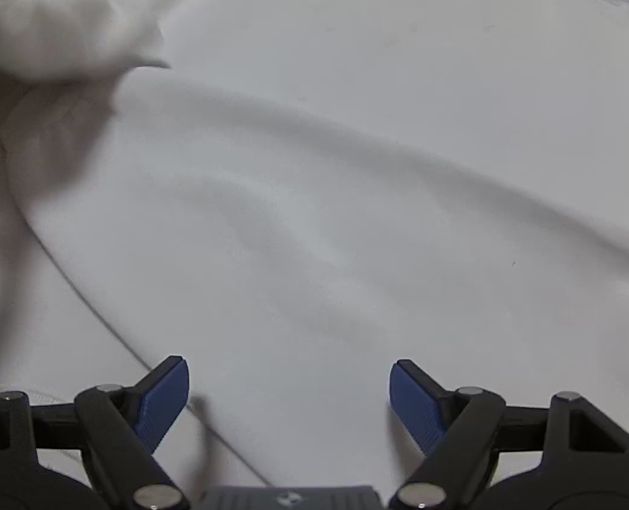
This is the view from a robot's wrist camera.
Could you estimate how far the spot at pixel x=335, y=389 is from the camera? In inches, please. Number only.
7.5

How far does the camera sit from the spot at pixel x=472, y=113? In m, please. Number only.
0.281

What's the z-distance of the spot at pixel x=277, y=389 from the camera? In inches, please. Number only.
7.6

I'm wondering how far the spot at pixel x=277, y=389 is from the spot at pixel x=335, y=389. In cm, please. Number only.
2.6

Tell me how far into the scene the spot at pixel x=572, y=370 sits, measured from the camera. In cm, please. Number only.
18.6

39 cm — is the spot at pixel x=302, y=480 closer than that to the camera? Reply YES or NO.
YES.

